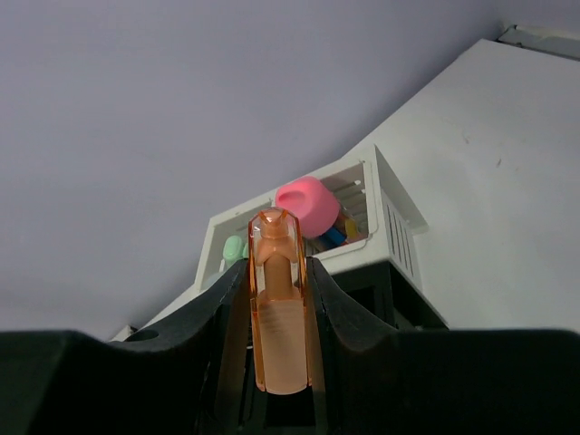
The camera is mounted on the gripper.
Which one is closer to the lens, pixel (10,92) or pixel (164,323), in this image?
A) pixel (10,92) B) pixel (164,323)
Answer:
B)
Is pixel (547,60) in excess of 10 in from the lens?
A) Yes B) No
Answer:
A)
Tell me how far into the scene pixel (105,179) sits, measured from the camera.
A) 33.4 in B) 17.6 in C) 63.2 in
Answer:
B)
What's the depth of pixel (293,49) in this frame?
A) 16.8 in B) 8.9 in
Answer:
A)
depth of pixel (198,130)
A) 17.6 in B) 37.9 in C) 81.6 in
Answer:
A)
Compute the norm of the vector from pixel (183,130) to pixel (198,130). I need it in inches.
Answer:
0.7 in
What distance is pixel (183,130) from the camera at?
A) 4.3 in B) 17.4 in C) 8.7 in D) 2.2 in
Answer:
B)
